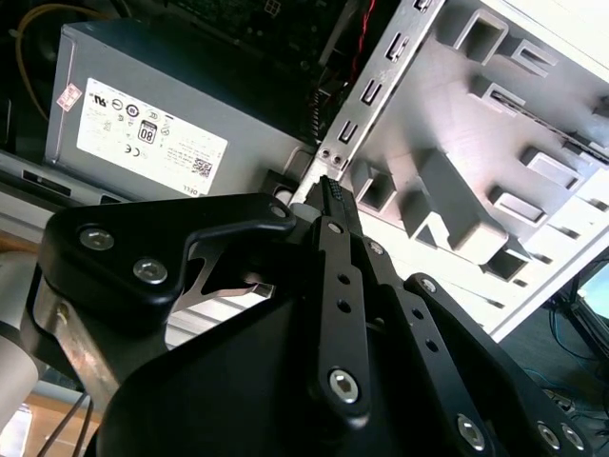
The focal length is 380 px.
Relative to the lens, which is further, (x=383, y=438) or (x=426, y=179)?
(x=426, y=179)

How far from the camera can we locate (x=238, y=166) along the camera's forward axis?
0.215m

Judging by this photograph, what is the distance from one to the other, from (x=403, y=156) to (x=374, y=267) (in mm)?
276

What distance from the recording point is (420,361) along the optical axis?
79mm

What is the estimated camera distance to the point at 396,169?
375 millimetres

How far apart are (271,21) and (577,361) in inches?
79.46

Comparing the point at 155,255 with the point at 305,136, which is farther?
the point at 305,136

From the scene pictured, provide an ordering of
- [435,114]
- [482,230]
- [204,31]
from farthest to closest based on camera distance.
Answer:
[435,114] → [204,31] → [482,230]

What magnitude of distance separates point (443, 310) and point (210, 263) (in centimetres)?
6.8

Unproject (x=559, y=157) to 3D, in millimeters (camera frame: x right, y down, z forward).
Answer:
(247, -65, 360)

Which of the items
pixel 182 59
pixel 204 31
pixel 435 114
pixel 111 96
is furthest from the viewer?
pixel 435 114

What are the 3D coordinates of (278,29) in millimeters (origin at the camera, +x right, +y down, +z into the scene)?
(-20, -158, 302)

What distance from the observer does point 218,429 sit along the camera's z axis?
0.057 m

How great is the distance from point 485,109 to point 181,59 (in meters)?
0.266

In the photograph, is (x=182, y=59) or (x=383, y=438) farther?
(x=182, y=59)

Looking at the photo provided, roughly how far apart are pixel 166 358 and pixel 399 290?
0.207 ft

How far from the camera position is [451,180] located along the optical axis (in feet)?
1.024

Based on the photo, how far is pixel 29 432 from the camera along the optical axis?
873mm

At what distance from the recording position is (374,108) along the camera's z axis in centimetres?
18.0

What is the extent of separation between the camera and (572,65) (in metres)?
0.318

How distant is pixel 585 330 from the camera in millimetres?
1043

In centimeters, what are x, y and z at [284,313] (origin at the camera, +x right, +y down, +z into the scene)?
(-0.4, 2.0, 8.7)

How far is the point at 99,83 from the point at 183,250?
6.13 inches
